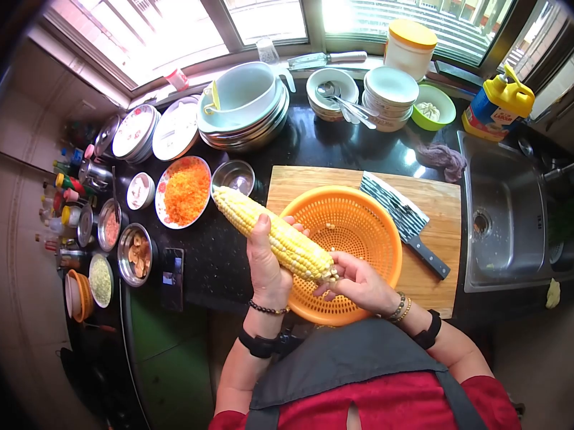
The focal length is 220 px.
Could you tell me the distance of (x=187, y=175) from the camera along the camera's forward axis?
0.510 meters

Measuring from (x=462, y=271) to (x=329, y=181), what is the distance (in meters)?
0.379

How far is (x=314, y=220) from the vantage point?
433mm

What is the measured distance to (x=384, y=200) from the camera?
0.419 metres

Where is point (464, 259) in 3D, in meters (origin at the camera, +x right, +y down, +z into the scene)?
(0.405, 0.100, 0.376)

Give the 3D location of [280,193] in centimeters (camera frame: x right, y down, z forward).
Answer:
(-1.4, -4.6, 47.6)

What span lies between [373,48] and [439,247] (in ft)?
1.669

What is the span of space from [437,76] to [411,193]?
0.315m

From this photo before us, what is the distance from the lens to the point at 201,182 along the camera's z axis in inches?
20.38

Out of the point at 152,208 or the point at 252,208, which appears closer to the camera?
the point at 252,208

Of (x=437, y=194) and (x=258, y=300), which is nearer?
(x=258, y=300)

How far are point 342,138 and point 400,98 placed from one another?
229 mm

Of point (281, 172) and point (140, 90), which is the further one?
point (140, 90)

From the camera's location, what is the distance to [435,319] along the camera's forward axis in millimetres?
244

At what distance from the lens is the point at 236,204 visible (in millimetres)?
299

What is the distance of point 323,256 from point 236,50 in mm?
561

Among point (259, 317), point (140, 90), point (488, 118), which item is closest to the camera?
point (259, 317)

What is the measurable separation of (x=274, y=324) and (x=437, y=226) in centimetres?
37.8

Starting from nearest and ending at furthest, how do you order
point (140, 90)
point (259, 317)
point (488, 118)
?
point (259, 317) < point (488, 118) < point (140, 90)

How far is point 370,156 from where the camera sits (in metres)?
0.561

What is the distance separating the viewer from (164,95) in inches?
21.53

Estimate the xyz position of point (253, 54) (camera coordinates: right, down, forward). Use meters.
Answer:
(-0.099, -0.429, 0.467)

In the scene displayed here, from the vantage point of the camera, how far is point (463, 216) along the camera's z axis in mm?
395
